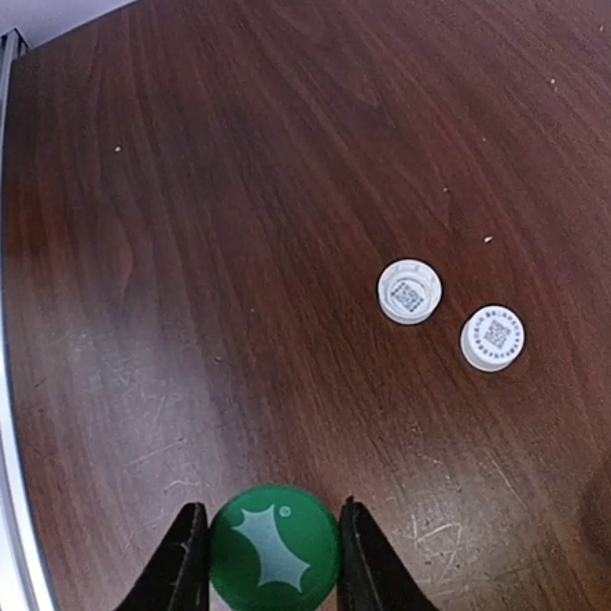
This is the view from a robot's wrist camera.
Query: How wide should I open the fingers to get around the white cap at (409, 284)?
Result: About 0.031 m.
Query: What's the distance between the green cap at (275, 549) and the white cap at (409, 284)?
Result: About 0.165 m.
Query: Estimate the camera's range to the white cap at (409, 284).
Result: About 0.222 m.
